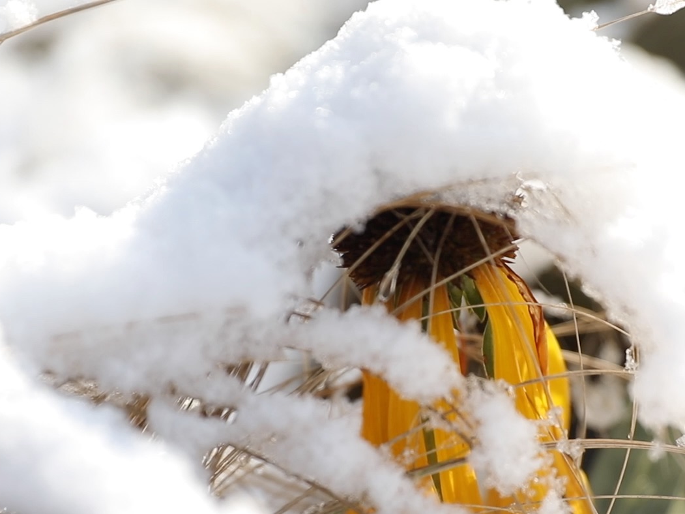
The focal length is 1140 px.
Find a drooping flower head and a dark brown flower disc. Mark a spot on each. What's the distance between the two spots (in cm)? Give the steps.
Drooping flower head: pixel (483, 343), depth: about 13.1 cm
Dark brown flower disc: pixel (423, 243), depth: about 12.7 cm
Offset across the image: about 1.3 cm
Depth offset = 13.1 - 12.7 = 0.4 cm
Total distance = sqrt(offset across the image^2 + depth offset^2) = sqrt(1.3^2 + 0.4^2) = 1.4 cm
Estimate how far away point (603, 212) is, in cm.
10.4
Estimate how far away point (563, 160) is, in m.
0.10
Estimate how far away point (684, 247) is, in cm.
10.2
